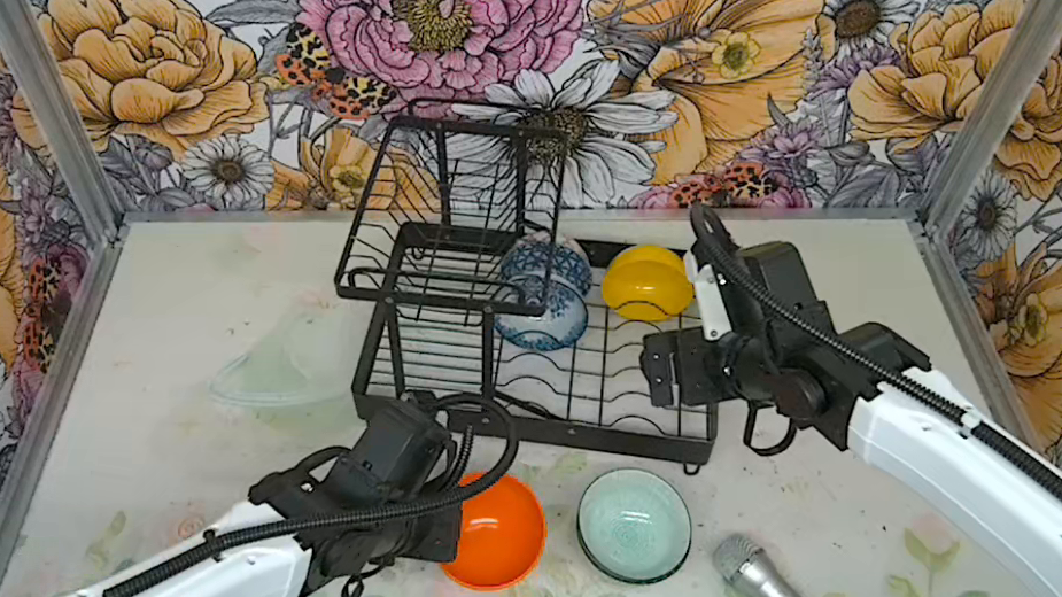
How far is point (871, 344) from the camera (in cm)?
59.5
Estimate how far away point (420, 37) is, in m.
1.059
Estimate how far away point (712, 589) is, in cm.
90.3
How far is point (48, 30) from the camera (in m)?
1.047
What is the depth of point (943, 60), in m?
1.095
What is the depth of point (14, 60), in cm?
103.3
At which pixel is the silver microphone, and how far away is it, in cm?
(741, 556), 87.9 cm
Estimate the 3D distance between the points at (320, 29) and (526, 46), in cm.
25.0
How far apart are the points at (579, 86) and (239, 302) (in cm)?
52.3
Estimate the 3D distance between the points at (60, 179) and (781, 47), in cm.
94.6
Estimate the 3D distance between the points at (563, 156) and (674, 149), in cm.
15.2
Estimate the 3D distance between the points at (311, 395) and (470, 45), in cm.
47.0
